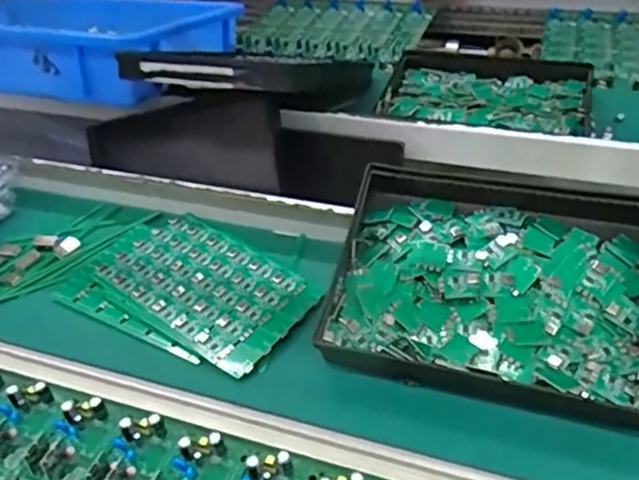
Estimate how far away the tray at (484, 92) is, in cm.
72.4
